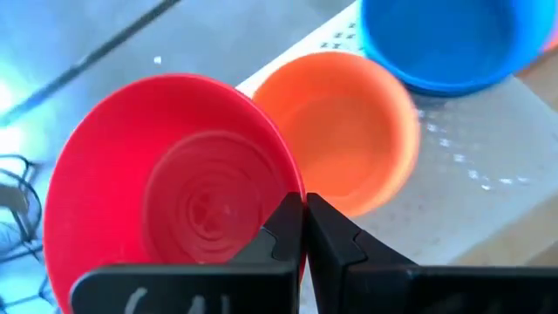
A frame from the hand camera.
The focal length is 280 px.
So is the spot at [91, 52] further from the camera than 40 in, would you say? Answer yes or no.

No.

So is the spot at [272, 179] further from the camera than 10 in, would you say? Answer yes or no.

No.

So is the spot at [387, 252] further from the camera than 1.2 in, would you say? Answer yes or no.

Yes.

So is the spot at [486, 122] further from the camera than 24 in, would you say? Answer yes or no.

No.

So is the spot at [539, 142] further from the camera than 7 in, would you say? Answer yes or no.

Yes.

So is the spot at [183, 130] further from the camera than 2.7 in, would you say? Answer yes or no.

Yes.

